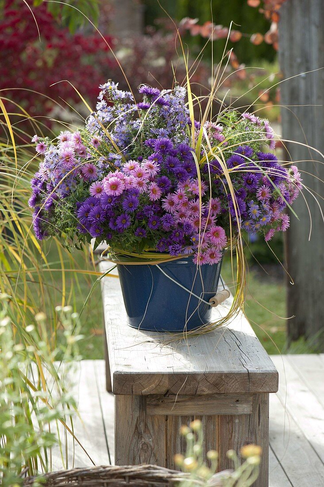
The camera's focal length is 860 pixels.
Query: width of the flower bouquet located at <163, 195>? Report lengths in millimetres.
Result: 535 millimetres.
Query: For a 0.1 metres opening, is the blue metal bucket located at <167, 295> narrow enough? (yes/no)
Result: No.
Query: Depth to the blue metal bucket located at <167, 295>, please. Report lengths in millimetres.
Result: 1831 millimetres.
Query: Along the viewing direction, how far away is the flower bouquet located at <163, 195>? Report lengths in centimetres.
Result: 174.6 centimetres.
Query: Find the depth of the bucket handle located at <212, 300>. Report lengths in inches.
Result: 73.5 inches.
